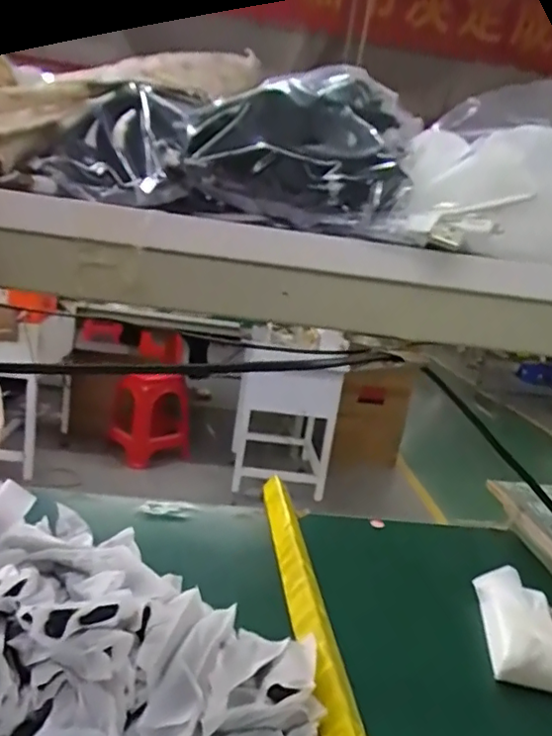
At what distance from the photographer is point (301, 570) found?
817 millimetres

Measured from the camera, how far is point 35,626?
0.570 m

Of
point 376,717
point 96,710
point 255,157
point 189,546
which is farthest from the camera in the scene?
point 189,546

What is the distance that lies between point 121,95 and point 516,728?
77.4 cm

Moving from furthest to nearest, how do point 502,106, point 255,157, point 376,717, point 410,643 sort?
point 410,643 → point 376,717 → point 502,106 → point 255,157

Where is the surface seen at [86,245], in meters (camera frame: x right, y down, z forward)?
(-0.094, -0.060, 0.287)

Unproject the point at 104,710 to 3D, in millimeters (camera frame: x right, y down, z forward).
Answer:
(-152, 303, 514)

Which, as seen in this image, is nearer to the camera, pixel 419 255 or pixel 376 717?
pixel 419 255

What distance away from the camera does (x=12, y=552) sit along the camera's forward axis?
665 millimetres

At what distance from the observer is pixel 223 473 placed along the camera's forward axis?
110.72 inches

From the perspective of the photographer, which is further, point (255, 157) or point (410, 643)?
point (410, 643)

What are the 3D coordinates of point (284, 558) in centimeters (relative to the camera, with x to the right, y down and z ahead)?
(1.3, 28.9, 87.9)

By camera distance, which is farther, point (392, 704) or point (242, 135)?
point (392, 704)

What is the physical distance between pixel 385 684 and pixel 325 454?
207.8 cm

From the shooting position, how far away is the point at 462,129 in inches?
13.65

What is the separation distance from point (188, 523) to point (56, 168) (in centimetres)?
76.5

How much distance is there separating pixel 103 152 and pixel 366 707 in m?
0.730

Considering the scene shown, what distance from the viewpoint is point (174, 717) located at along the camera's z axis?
50.5 centimetres

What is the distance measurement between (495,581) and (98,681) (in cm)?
57.0

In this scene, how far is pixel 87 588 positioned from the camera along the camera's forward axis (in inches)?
24.84

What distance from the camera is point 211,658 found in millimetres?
558

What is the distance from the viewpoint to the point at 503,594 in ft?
2.669

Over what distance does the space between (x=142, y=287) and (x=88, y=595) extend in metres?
0.452
